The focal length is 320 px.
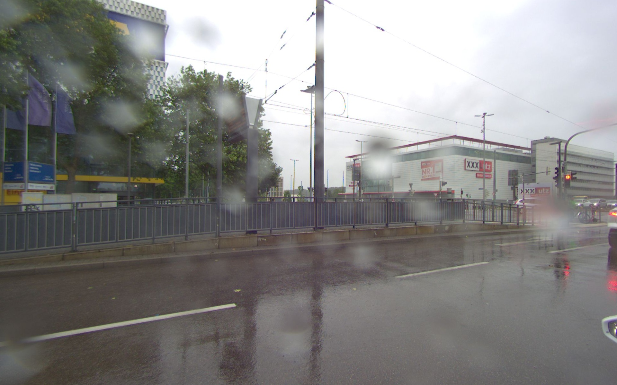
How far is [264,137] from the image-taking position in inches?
1553

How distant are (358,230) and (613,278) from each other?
768 cm

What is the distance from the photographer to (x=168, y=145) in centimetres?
3275

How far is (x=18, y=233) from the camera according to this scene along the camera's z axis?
5909mm

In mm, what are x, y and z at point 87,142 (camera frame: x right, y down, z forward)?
(-20628, -4660, 29222)

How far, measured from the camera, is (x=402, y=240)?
33.2 ft

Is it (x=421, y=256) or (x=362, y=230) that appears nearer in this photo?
(x=362, y=230)

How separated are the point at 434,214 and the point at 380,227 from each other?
2991 mm

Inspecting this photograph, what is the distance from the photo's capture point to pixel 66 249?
6.23 m

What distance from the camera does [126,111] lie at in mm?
30926

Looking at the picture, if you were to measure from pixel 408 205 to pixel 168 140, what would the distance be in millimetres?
28982

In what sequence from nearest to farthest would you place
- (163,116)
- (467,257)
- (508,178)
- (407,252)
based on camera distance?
(407,252) < (467,257) < (163,116) < (508,178)

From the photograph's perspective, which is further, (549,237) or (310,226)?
(549,237)

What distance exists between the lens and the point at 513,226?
13948 millimetres

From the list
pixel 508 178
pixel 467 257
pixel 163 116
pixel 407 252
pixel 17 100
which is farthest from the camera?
pixel 508 178

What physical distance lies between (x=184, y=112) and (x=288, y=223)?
381cm

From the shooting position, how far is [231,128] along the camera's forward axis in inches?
364

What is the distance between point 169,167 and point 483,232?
1320 inches

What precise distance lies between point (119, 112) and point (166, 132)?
6005mm

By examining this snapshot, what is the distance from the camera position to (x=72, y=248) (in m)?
6.28

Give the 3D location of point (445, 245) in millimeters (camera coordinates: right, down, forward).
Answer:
(5110, 1858, 12035)

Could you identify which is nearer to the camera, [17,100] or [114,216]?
[114,216]

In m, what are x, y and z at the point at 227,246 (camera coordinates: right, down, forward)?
(-2.03, 1.21, 7.66)
